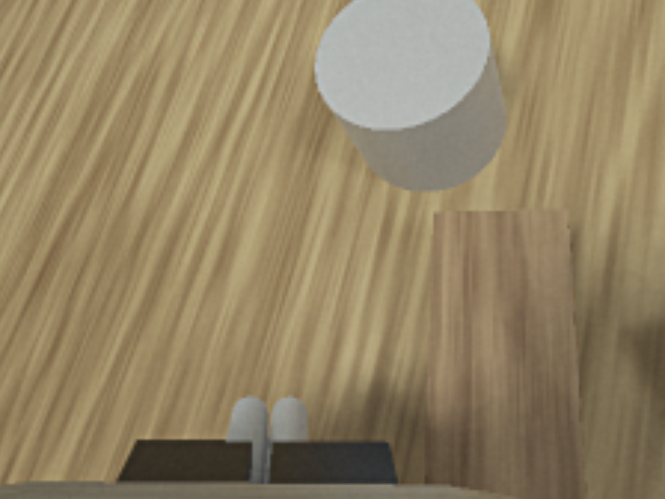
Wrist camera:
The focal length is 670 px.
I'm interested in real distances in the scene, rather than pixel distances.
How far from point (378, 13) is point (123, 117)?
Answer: Roughly 10.8 centimetres in a straight line.
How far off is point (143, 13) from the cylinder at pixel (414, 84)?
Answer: It comes to 13.7 centimetres.
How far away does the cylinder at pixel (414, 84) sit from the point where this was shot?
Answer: Close to 14.8 centimetres.
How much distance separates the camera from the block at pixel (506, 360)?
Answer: Looks like 13.6 centimetres.
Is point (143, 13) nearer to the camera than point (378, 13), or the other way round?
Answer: Point (378, 13) is the nearer one.
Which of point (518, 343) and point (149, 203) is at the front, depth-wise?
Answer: Point (518, 343) is closer to the camera.
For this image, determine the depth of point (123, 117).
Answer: It's 22.4 centimetres away.
